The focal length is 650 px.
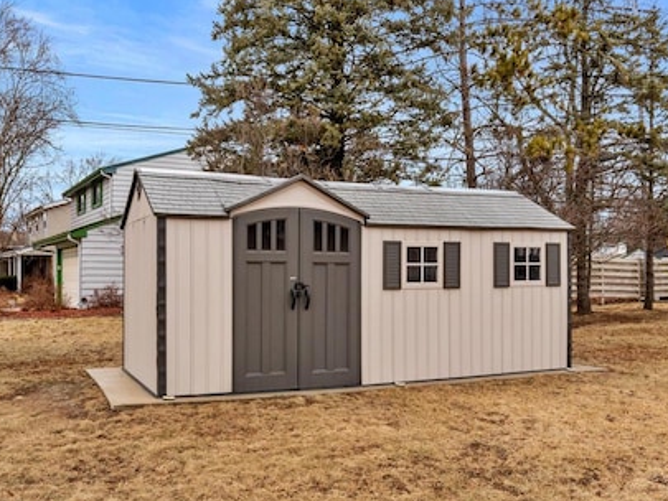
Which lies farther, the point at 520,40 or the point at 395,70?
the point at 395,70

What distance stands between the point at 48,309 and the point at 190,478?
15786mm

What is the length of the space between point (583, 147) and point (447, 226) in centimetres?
177

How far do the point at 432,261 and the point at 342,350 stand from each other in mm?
1580

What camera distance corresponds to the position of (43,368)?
345 inches

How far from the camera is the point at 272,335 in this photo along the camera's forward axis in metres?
6.98

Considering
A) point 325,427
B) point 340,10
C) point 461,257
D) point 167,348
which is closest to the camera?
point 325,427

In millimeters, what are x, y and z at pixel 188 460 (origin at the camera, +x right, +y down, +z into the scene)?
(-1028, 1493, 4604)

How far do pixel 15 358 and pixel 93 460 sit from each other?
19.1 ft

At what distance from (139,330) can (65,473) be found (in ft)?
10.6

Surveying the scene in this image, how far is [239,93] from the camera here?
51.1ft

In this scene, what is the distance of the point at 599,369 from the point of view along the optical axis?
28.2ft

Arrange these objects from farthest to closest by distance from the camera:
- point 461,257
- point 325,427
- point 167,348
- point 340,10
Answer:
point 340,10, point 461,257, point 167,348, point 325,427

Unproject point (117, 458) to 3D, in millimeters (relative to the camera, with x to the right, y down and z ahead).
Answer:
(-1549, 1499, 4666)

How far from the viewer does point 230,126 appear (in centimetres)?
1559

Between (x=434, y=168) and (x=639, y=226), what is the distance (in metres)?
4.83

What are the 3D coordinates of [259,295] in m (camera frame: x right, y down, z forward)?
(-0.78, 0.48, 6.89)

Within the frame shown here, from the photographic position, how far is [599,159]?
14159 mm

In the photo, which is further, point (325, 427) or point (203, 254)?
point (203, 254)

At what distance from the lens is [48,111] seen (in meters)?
10.9

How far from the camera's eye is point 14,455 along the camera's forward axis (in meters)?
4.76

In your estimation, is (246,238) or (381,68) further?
(381,68)

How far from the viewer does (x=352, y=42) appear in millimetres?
15757
